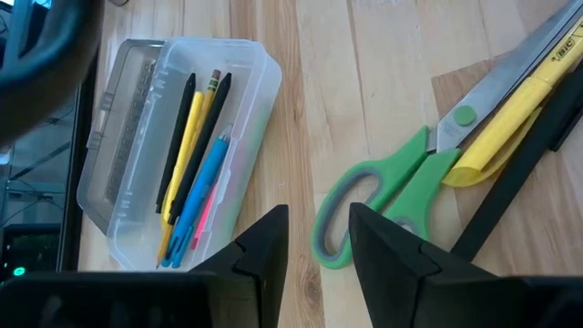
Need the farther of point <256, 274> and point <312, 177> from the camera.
Point <312, 177>.
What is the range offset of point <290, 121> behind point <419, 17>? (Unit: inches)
1.9 inches.
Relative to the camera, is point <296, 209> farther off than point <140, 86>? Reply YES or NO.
NO.
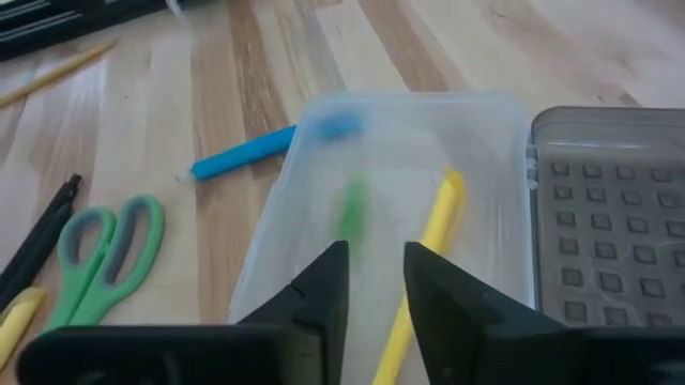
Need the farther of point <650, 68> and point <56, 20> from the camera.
Point <56, 20>.
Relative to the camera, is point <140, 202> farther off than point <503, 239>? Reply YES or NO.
YES.
